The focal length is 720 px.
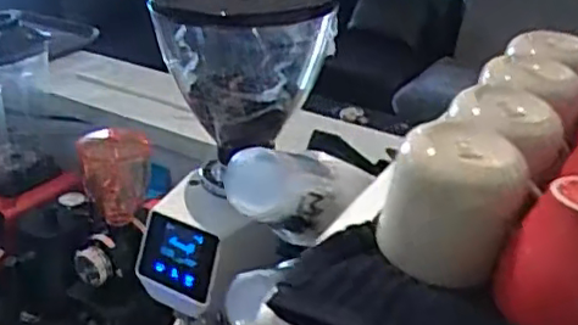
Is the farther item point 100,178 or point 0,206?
point 0,206

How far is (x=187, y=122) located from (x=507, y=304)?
2.864 ft

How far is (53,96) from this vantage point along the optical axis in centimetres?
127.2

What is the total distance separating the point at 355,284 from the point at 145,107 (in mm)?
922

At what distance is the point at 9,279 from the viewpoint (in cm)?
115.0

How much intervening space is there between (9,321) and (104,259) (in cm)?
22.7

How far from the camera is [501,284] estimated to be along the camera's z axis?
0.45m

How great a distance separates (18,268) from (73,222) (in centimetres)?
11.3

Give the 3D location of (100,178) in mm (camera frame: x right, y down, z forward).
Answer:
(-265, 22, 1011)

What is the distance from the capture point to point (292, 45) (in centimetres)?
76.3

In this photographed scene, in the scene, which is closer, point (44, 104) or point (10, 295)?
point (10, 295)

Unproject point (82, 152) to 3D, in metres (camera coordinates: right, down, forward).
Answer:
(-0.288, -0.014, 1.003)

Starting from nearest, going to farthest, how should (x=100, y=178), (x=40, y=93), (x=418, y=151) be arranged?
(x=418, y=151)
(x=100, y=178)
(x=40, y=93)

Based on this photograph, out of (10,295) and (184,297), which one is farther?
(10,295)

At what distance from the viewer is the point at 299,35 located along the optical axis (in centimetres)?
78.9

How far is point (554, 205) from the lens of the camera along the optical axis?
0.43 metres

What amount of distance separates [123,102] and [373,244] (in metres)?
0.94

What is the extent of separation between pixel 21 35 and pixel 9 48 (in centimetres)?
2.9

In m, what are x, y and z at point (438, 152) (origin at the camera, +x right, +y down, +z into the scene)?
(0.096, -0.006, 0.467)

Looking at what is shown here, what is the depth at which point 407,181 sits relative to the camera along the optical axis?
467mm

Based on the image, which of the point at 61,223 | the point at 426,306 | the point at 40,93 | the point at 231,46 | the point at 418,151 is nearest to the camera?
the point at 426,306

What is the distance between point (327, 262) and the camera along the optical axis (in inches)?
18.40

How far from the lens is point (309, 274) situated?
17.91 inches
